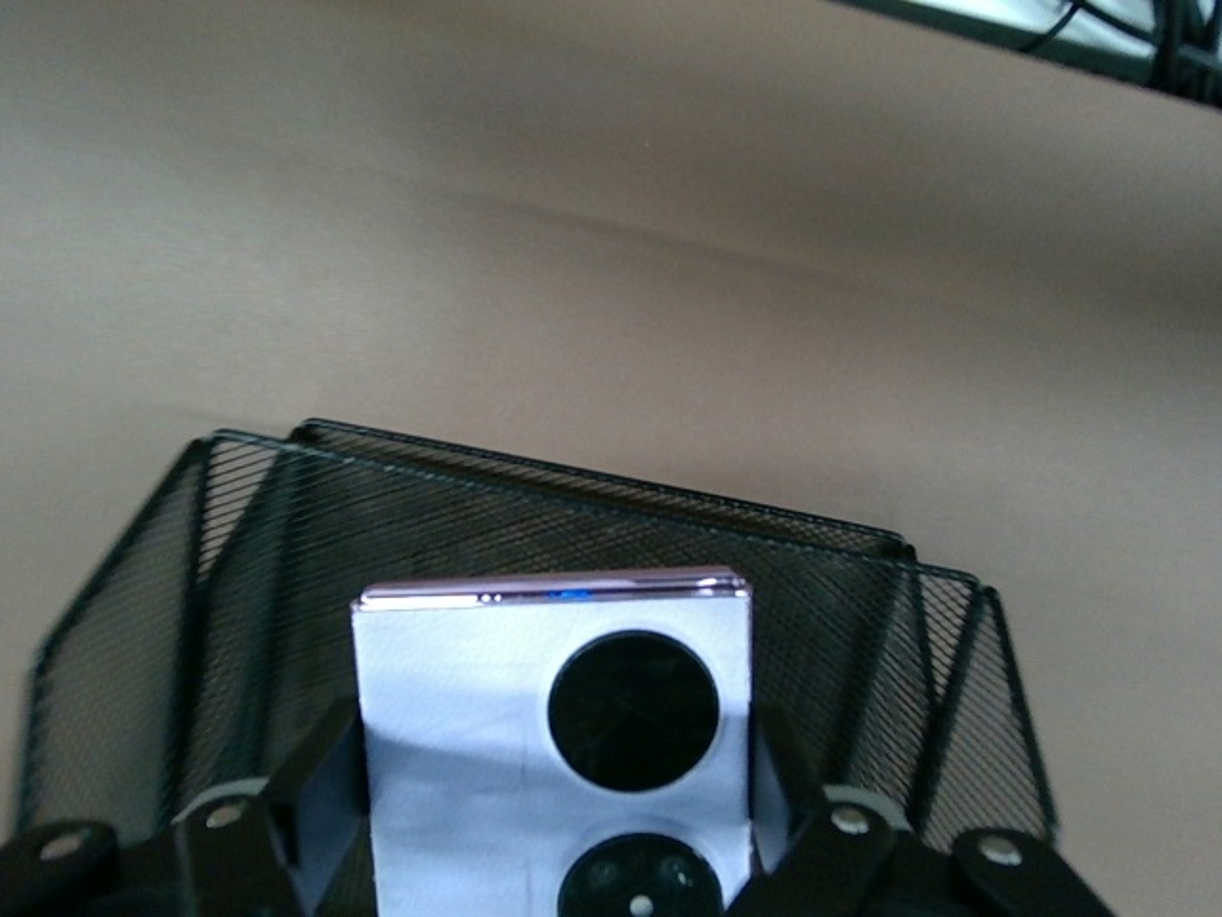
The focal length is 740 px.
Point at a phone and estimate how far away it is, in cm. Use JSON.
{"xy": [552, 728], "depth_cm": 13.7}
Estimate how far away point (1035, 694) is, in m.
0.310
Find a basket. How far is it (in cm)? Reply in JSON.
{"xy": [571, 514], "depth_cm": 29.1}
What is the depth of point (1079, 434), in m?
0.299
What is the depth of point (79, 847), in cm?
10.2
